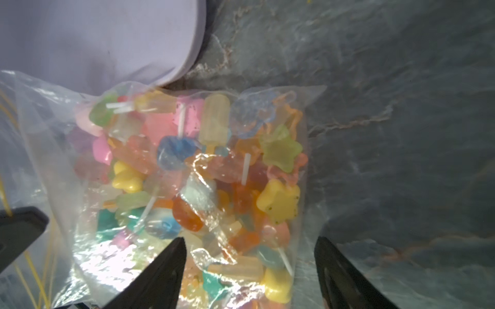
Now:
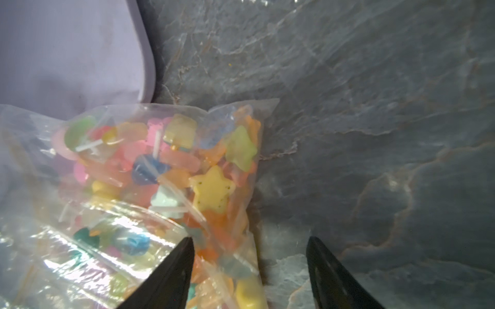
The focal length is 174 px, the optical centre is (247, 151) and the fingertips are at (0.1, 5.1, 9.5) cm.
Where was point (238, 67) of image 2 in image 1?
[321, 5]
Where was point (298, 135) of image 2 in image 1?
[396, 97]
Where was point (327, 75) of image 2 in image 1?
[463, 11]
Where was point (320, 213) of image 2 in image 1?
[408, 195]
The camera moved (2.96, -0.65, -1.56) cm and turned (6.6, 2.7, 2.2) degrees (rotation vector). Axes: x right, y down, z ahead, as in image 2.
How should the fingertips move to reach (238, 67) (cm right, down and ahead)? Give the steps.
In image 1: (321, 5)
Lens distortion: small
Corrected for the turn = (321, 5) rotated by (-6.6, -2.7, -2.2) degrees = (301, 36)
Disparity in x = 301 − 238 = 63 px
Pixels from centre = 301 − 247 = 54 px
Depth = (focal length × move right − pixels from centre × move ahead) / disparity = (174 × 2.96 − 54 × (-1.56)) / 63 = (515.04 − (-84.24)) / 63 = 599.28 / 63 = 9.5 cm
Right of the camera ≈ -0.5 cm
Down from the camera ≈ -4.3 cm
From the fingertips = (right, down, depth) − fingertips = (-0.5, -4.3, 9.5) − (0.1, 5.1, 9.5) = (-0.6, -9.4, 0.0) cm
Would closing now pinch that exact spot? no
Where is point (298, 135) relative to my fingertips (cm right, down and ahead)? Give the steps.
In image 1: (396, 97)
Lens distortion: small
Corrected for the turn = (396, 97) rotated by (-6.6, -2.7, -2.2) degrees = (377, 115)
Disparity in x = 377 − 298 = 79 px
Pixels from centre = 377 − 247 = 130 px
Depth = (focal length × move right − pixels from centre × move ahead) / disparity = (174 × 2.96 − 130 × (-1.56)) / 79 = (515.04 − (-202.8)) / 79 = 717.84 / 79 = 9.1 cm
Right of the camera = (x − centre x) × depth / focal length = (298 − 247) × 9.1 / 174 = 2.7 cm
Down from the camera = (y − centre y) × depth / focal length = (135 − 151) × 9.1 / 174 = -0.8 cm
From the fingertips = (right, down, depth) − fingertips = (2.7, -0.8, 9.1) − (0.1, 5.1, 9.5) = (2.6, -5.9, -0.4) cm
Would closing now pinch that exact spot? no
